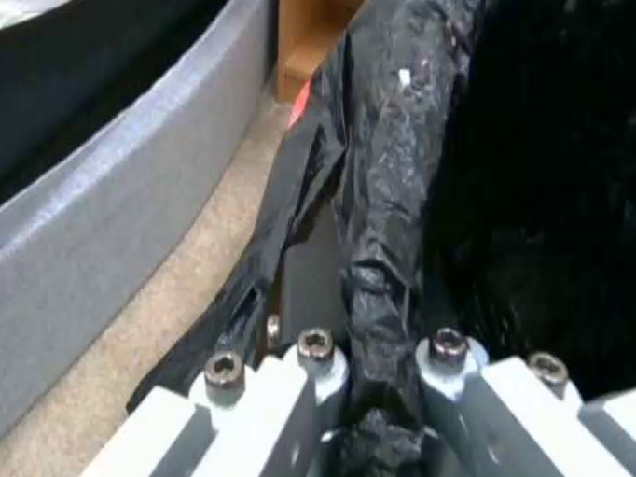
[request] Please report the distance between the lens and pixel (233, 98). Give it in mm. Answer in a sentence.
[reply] From where the picture was taken, pixel (233, 98) is about 776 mm away.
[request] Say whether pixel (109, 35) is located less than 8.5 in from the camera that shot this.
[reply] Nope
